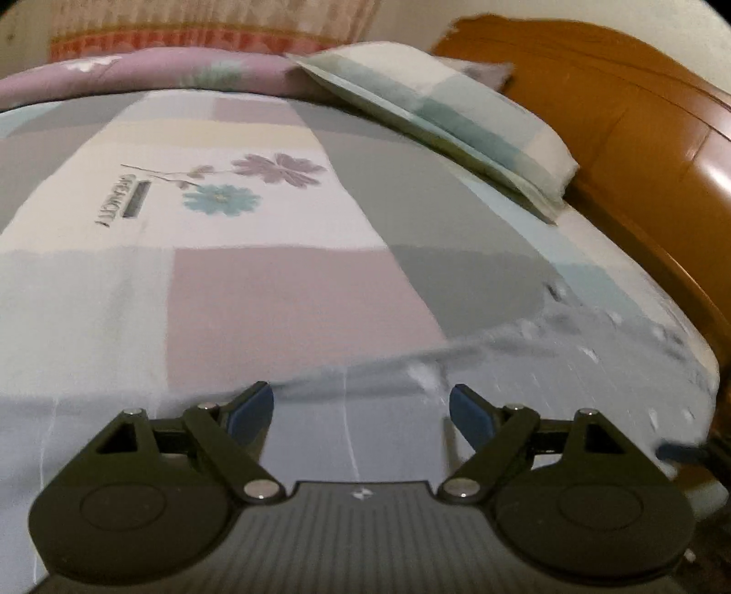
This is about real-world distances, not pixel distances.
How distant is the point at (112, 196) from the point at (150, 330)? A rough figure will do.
It comes to 7 in.

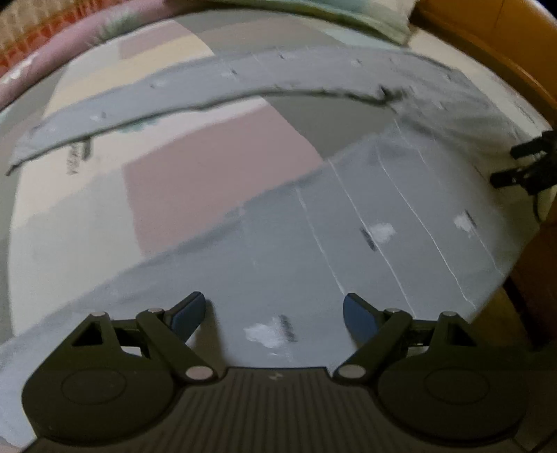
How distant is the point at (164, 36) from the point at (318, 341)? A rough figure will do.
It comes to 26 in.

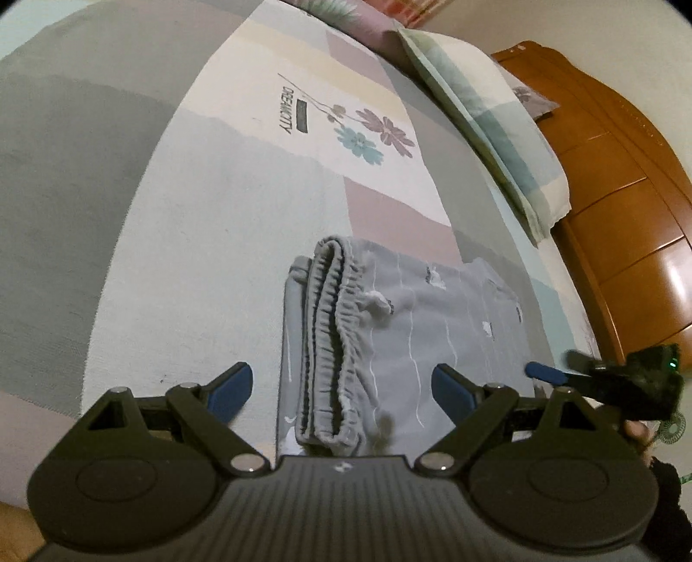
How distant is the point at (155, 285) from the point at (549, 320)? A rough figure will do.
It comes to 24 in.

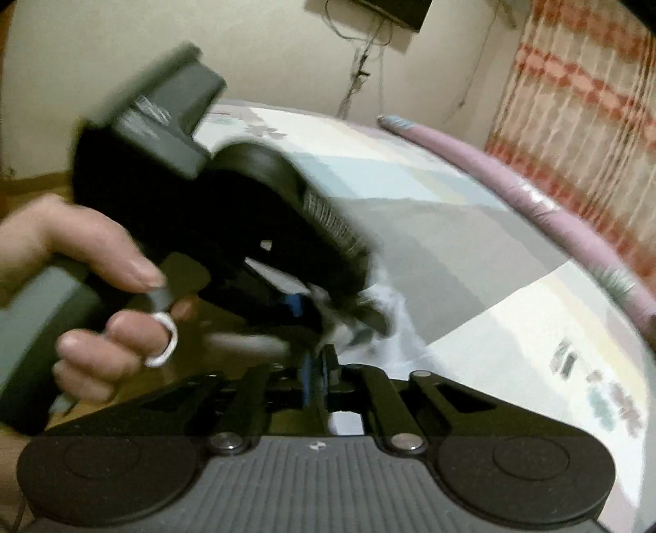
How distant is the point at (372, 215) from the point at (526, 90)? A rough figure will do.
It comes to 100 in.

